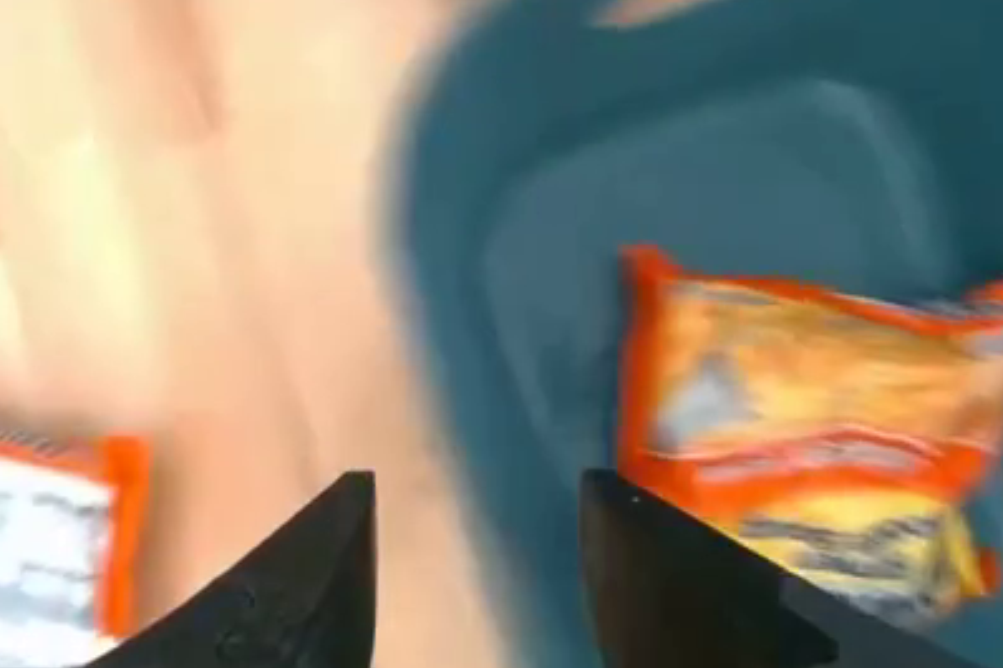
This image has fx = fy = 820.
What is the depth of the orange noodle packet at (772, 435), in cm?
25.2
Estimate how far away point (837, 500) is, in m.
0.242
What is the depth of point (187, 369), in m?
0.297
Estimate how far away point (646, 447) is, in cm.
25.4
